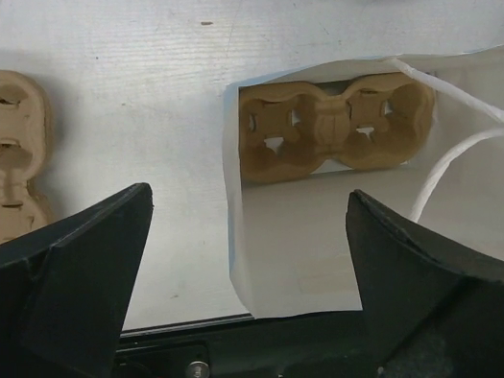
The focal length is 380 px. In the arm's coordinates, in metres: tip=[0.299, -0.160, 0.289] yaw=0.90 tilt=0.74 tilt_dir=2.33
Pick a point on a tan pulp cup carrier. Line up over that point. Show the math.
Tan pulp cup carrier: at (3, 109)
Where the gripper would land: (226, 129)
Error right in the image ≈ -0.225 m
Error up in the image ≈ 0.023 m
Image right, in the arm's axes = (cos(yaw), sin(yaw)) = (cos(0.90), sin(0.90)) = (0.622, 0.783)
Image up, in the arm's axes = (-sin(yaw), cos(yaw)) = (-0.783, 0.622)
Move = error right · image right + error up · image up = -0.225 · (0.622, 0.783) + 0.023 · (-0.783, 0.622) = (-0.158, -0.162) m
Goal = tip + move = (0.299, -0.160) + (-0.158, -0.162) = (0.141, -0.322) m
Length of the move = √((-0.158)² + (-0.162)²) = 0.226 m
Already lined up (within 0.02 m)? 0.226 ≥ 0.02, so no
